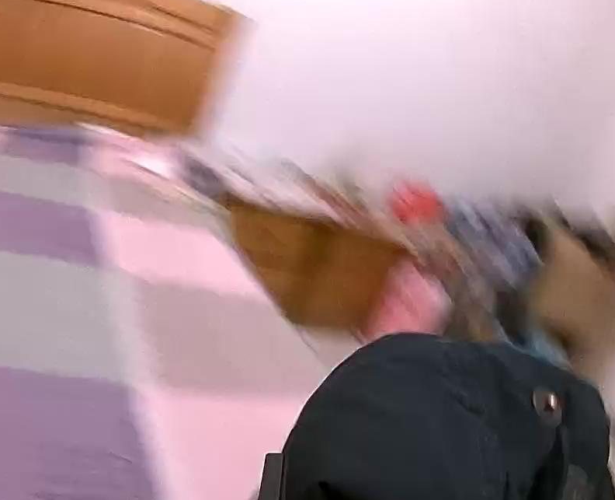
depth reading for point x=537, y=286 (meters) = 2.37
viewer distance to point x=296, y=216 (meters) = 1.73
point x=192, y=227/point x=95, y=366 closer to camera = point x=95, y=366
sensor-to-point x=181, y=405 distance (meters) = 0.53
front-most of point x=33, y=53, point x=191, y=61 = point x=33, y=53
